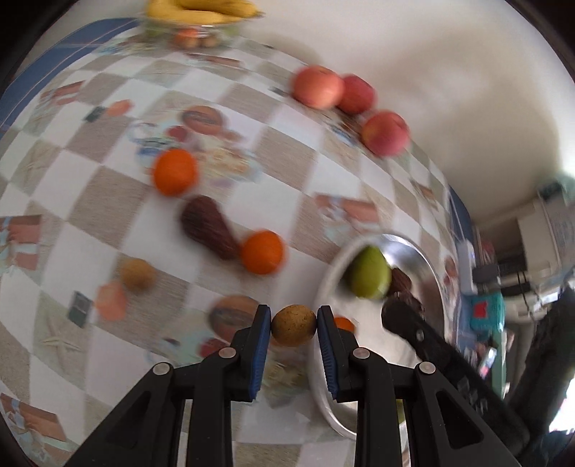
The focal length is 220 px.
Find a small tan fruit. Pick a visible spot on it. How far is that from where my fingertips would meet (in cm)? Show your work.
Where the fingertips would meet: pixel (290, 310), depth ≈ 13.1 cm
Small tan fruit: pixel (294, 325), depth ≈ 11.0 cm
Ahead = object depth - fingertip depth = 11.0 - 13.1 = -2.1 cm
Right of the fingertips ≈ 0.2 cm
Down from the fingertips ≈ 0.3 cm
Total distance = √(ahead² + right² + down²) = √((-2.1)² + 0.2² + 0.3²) = 2.1 cm
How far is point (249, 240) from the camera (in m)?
0.16
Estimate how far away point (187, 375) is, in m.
0.06
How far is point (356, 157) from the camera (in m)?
0.27
